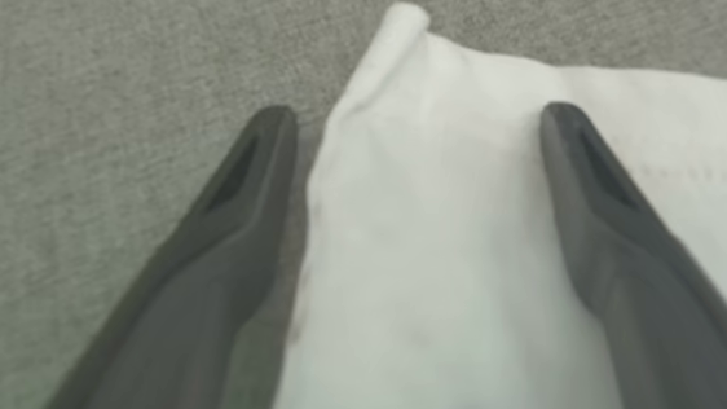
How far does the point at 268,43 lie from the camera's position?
0.11m

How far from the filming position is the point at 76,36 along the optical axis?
111 millimetres

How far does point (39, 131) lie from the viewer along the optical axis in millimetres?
104

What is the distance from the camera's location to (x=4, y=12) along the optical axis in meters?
0.12

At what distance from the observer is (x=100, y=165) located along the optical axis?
0.10 meters
